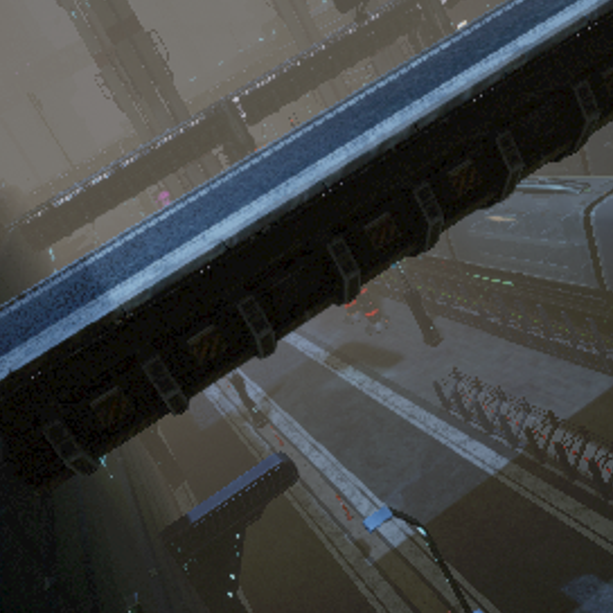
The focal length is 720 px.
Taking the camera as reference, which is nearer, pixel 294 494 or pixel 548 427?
pixel 548 427

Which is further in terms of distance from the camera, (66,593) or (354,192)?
(354,192)

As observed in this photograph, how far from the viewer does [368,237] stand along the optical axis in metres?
9.22

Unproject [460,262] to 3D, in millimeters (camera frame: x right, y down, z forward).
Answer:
(6318, -1865, 30714)

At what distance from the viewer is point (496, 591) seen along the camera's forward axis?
18.0m

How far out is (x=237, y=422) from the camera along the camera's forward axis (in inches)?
1273

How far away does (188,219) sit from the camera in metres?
9.79

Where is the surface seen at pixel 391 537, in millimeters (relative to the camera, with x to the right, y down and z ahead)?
(2351, 6632, 21303)

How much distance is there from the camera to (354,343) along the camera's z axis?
33.7 meters

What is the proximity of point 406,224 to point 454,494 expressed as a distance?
14.2 metres

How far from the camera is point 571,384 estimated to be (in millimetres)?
23664

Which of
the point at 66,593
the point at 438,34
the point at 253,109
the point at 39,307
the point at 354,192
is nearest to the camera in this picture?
the point at 66,593

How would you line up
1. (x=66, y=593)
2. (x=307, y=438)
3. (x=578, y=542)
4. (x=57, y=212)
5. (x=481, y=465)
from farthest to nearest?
(x=57, y=212)
(x=307, y=438)
(x=481, y=465)
(x=578, y=542)
(x=66, y=593)

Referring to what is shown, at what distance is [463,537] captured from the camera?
19988 mm

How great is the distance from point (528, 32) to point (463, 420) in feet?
55.4

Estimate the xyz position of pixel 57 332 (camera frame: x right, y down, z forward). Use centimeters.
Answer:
(-269, 28, 756)

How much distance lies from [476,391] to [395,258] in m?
15.6

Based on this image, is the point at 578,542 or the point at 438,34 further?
the point at 438,34

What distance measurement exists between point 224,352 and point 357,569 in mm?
13770

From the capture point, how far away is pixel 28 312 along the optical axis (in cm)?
961

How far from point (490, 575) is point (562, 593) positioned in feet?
6.10

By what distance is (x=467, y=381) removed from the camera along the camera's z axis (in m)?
26.5

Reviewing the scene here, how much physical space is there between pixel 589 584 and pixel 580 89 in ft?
39.0
